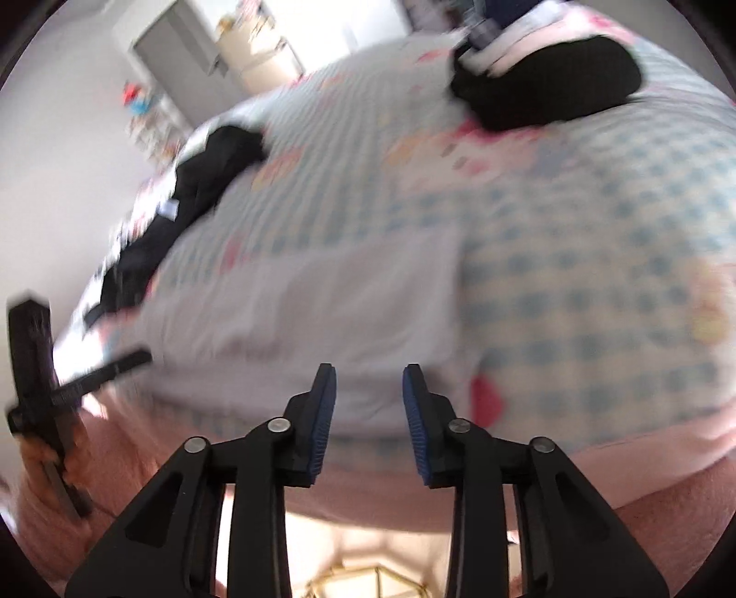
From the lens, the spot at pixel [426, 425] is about 77 mm away.
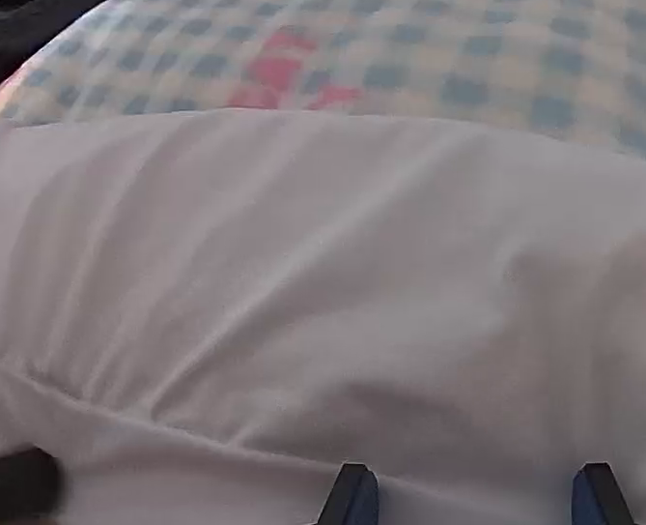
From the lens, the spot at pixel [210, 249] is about 154 mm away.
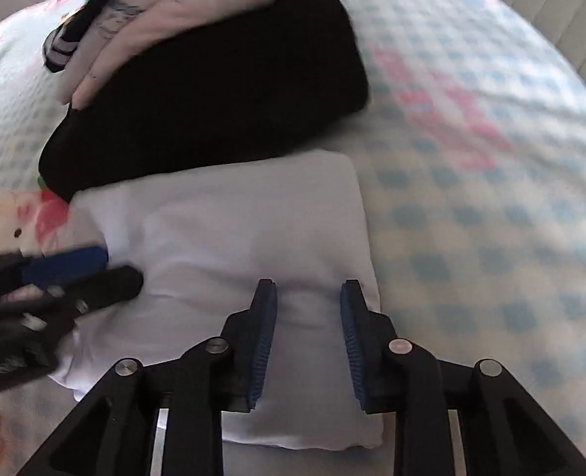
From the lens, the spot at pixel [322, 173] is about 143 mm away.
